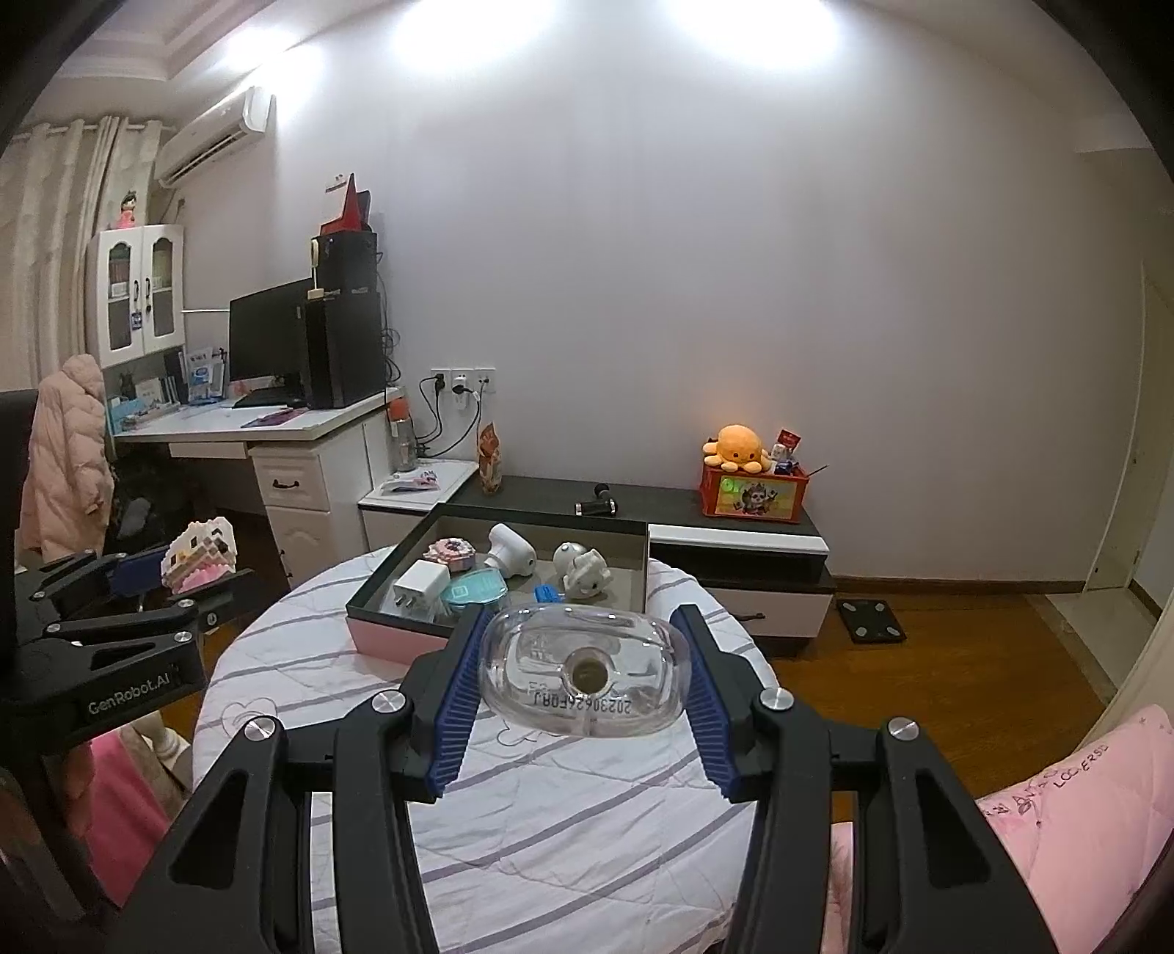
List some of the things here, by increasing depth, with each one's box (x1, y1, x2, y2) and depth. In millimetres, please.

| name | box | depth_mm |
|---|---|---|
| white power adapter | [393, 559, 450, 611] | 415 |
| white figurine | [563, 550, 612, 598] | 483 |
| white figurine | [553, 542, 588, 580] | 508 |
| white figurine | [485, 523, 536, 578] | 511 |
| black computer tower | [298, 289, 387, 409] | 1218 |
| orange octopus plush | [703, 424, 769, 474] | 1300 |
| red toy box | [700, 466, 809, 522] | 1343 |
| black computer monitor | [228, 277, 313, 405] | 1386 |
| black bathroom scale | [837, 598, 906, 644] | 1443 |

